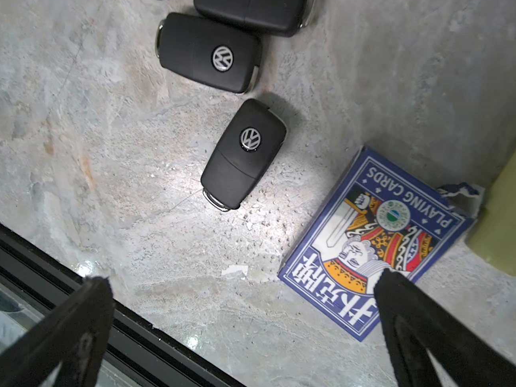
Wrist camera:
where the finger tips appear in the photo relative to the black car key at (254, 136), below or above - Below.
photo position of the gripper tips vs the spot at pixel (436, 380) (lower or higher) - Higher.
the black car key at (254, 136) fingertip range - 0.099 m.
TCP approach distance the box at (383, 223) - 0.055 m.
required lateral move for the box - Right.
